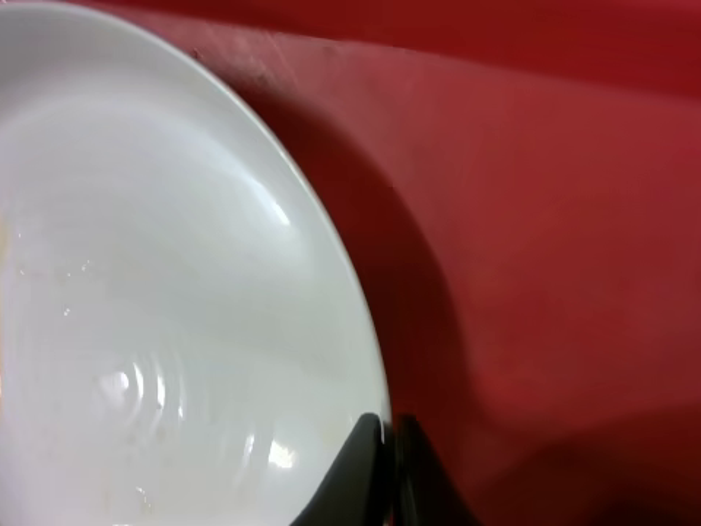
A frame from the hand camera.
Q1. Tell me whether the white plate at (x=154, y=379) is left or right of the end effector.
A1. left

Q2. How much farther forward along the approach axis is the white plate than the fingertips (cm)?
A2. 2.9

